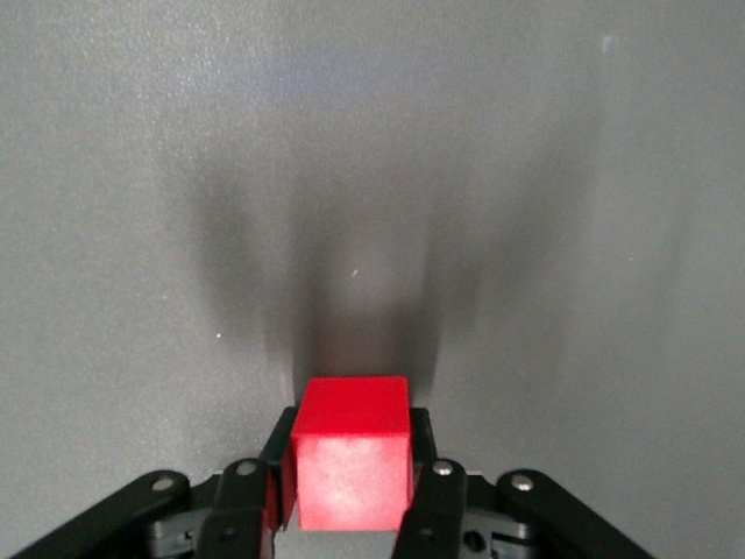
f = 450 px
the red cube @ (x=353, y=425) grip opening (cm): 3
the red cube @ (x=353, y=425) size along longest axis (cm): 5
